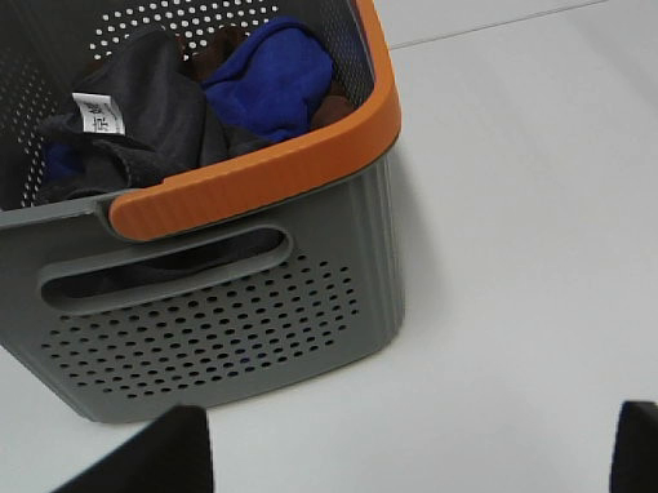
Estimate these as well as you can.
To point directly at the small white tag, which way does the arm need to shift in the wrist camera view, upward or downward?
up
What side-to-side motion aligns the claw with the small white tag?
201 millimeters left
